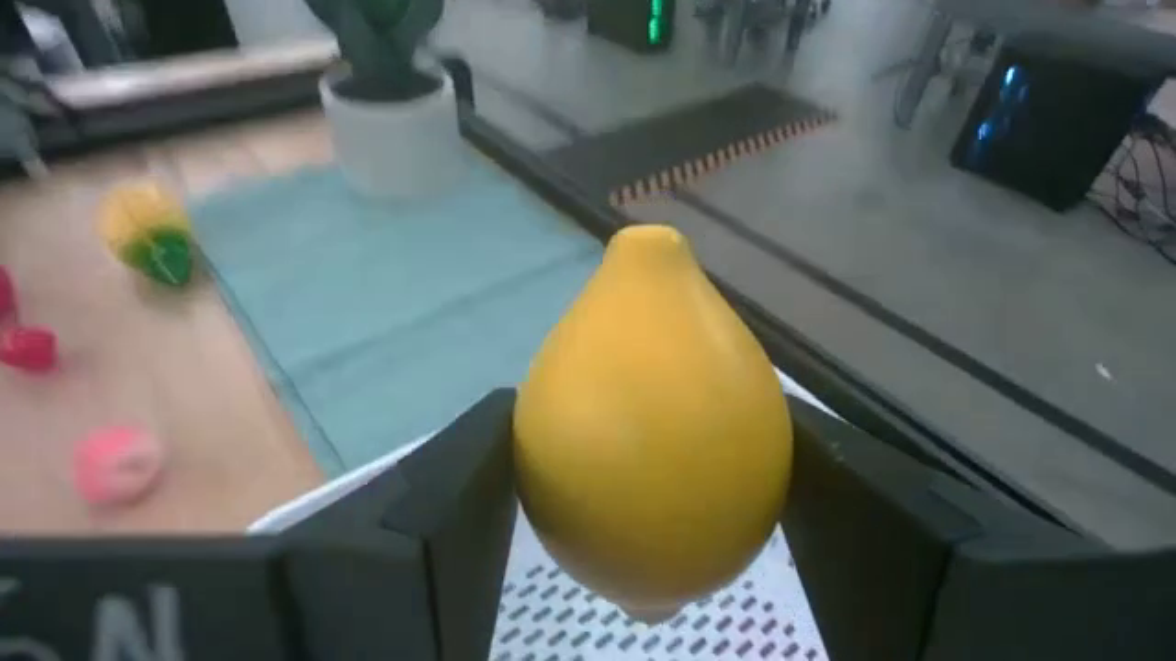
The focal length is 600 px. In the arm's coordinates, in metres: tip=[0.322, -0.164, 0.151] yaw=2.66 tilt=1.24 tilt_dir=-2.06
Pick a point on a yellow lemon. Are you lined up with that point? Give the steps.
Yellow lemon: at (653, 421)
Going straight down, the gripper lands at: (643, 427)
Gap right in the picture ≈ -0.002 m
Gap up in the picture ≈ -0.018 m
Picture right, in the arm's axes = (cos(yaw), sin(yaw)) = (cos(2.66), sin(2.66)) = (-0.886, 0.463)
Picture up, in the arm's axes = (-sin(yaw), cos(yaw)) = (-0.463, -0.886)
Move = gap right × picture right + gap up × picture up = -0.002 × (-0.886, 0.463) + (-0.018) × (-0.463, -0.886) = (0.010, 0.015) m
New position = tip + move = (0.322, -0.164) + (0.010, 0.015) = (0.332, -0.149) m
Distance to move = √(0.010² + 0.015²) = 0.018 m
Lined up (within 0.02 m)? 0.018 < 0.02, so yes
